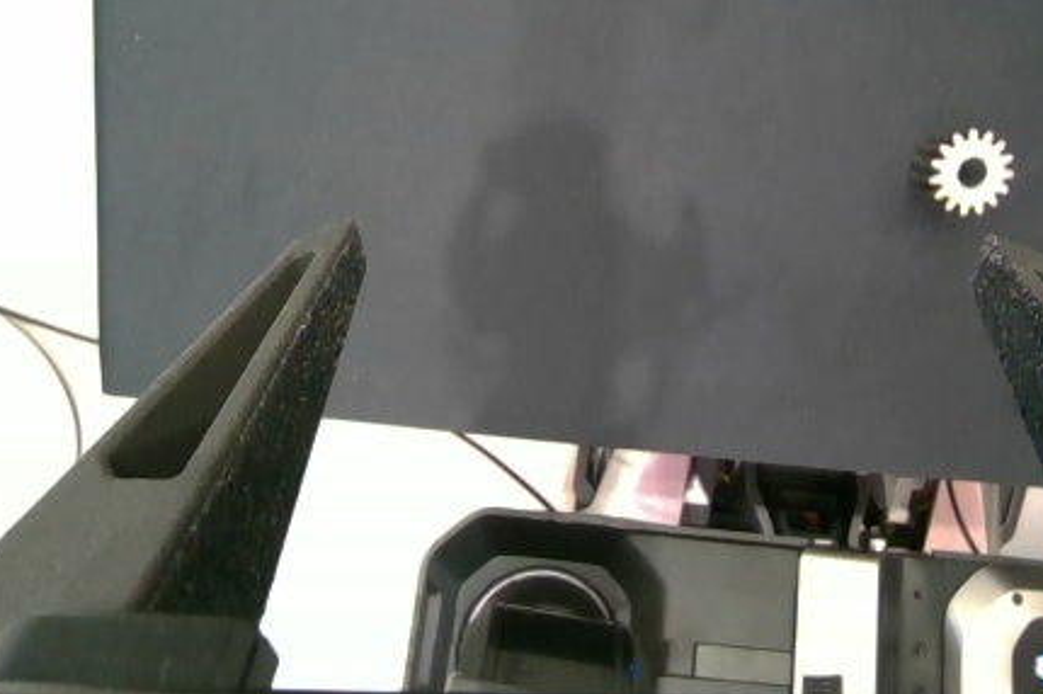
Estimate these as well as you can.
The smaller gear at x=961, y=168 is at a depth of 39 centimetres.
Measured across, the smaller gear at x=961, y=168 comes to 4 centimetres.
